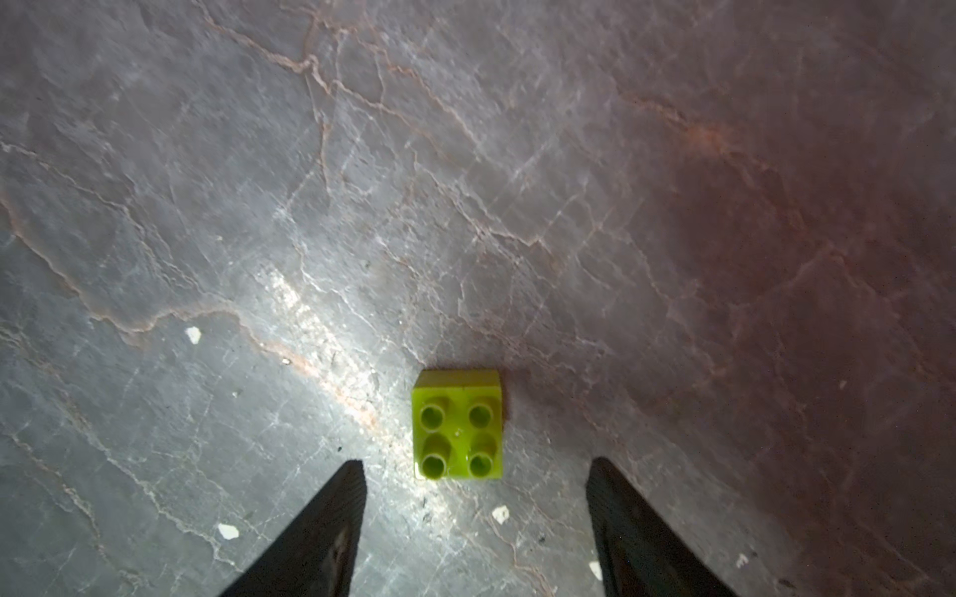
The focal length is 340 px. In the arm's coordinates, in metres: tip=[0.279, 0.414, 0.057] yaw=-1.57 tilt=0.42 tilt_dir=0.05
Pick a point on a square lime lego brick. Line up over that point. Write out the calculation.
Square lime lego brick: at (456, 399)
Where the gripper would land: (476, 447)
Gap right in the picture ≈ -0.008 m
Gap up in the picture ≈ 0.015 m
Picture right, in the arm's axes = (cos(yaw), sin(yaw)) = (cos(-1.57), sin(-1.57)) = (0.001, -1.000)
Picture up, in the arm's axes = (-sin(yaw), cos(yaw)) = (1.000, 0.001)
Move = gap right * picture right + gap up * picture up = -0.008 * (0.001, -1.000) + 0.015 * (1.000, 0.001) = (0.015, 0.008) m
Goal = tip + move = (0.279, 0.414) + (0.015, 0.008) = (0.294, 0.422) m
Distance to move = sqrt(0.015^2 + 0.008^2) = 0.017 m
Lined up before the move (within 0.02 m)? 0.017 < 0.02, so yes
